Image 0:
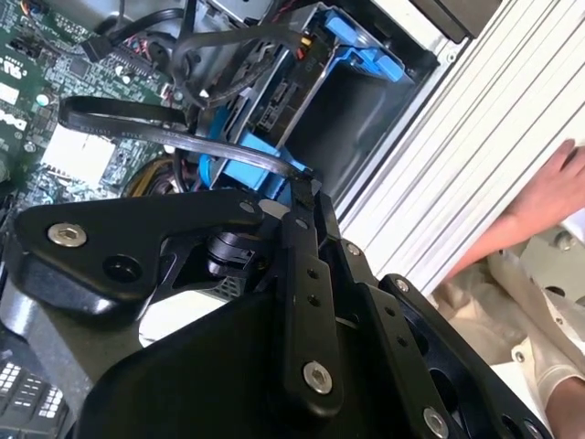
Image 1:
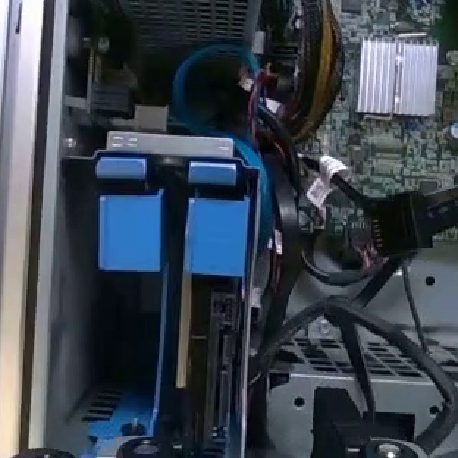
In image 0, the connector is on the left.
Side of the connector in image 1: right.
